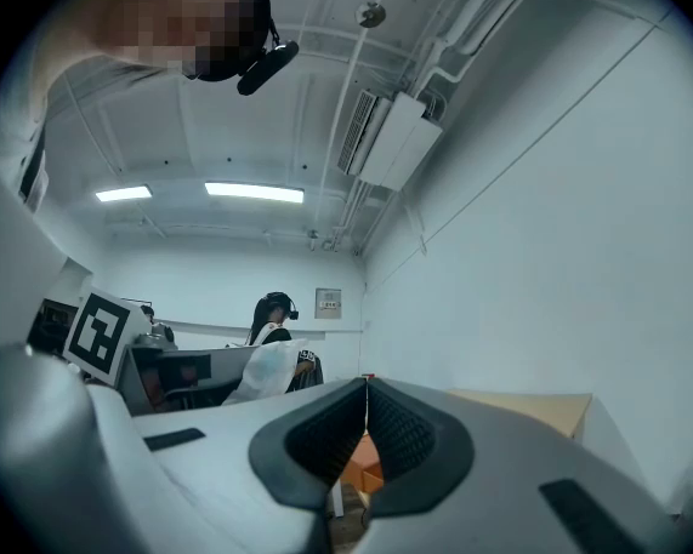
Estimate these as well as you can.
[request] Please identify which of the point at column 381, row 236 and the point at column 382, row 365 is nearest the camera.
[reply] Should be the point at column 382, row 365.
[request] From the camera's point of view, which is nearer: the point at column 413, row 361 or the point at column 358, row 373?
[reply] The point at column 413, row 361.
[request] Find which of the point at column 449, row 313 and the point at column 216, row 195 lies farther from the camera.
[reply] The point at column 216, row 195, it's more distant.
